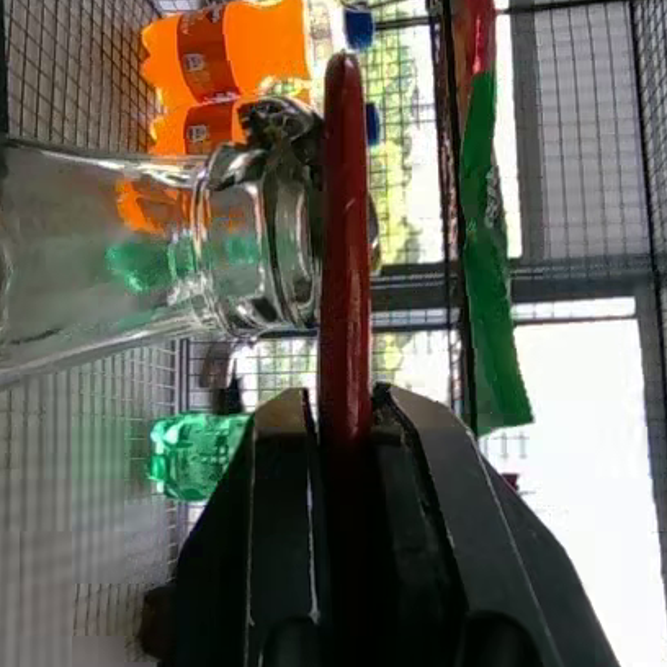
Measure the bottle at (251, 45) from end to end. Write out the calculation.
Physical size ≈ 16.3 cm
Endpoints: (141, 71), (372, 18)
Size in the image = √((372 - 141)² + (71 - 18)²) = 237 px
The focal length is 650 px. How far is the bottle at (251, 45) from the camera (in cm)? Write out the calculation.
Distance from the camera = focal length · physical size / size in the image = 650 · 16.3 / 237 = 44.7 cm
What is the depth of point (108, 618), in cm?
38.6
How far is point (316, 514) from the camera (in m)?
0.064
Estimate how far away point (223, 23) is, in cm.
42.7
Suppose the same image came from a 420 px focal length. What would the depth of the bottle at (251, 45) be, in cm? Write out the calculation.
Distance from the camera = focal length · physical size / size in the image = 420 · 16.3 / 237 = 28.9 cm
